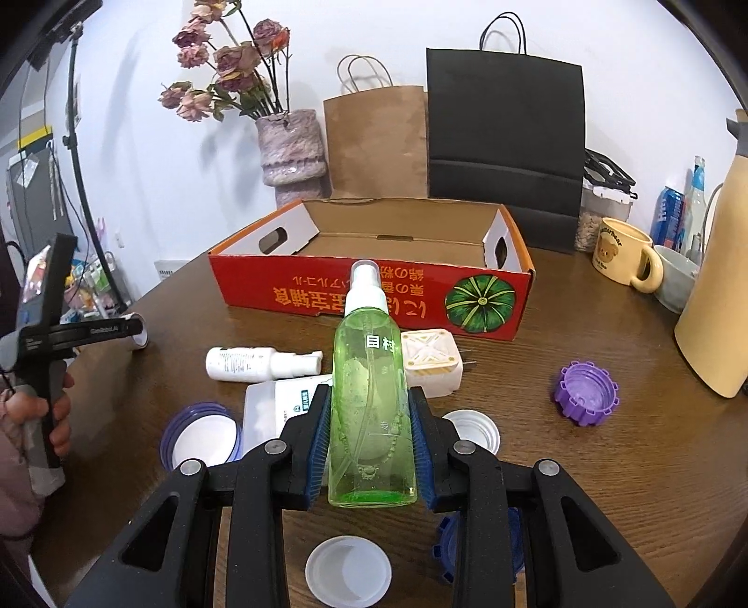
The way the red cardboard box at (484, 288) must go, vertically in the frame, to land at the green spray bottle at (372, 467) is down.
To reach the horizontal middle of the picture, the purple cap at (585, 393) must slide left.
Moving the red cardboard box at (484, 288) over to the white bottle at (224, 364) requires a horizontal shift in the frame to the left.
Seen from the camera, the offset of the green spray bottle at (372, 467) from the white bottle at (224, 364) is 11.6 centimetres right, 1.1 centimetres down and 12.2 centimetres back.
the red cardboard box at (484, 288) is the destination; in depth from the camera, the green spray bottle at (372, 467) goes farther
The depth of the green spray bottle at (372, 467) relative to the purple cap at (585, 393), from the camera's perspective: closer.
